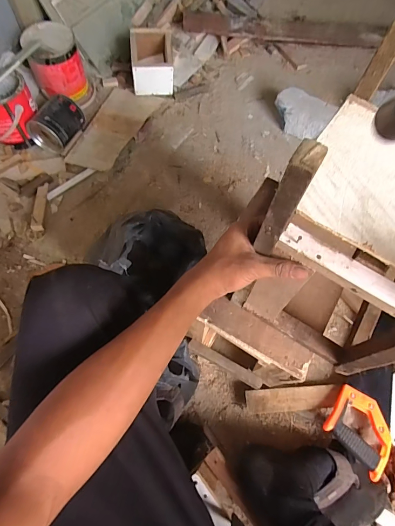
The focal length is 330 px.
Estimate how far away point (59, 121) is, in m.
0.903
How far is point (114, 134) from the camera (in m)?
0.999
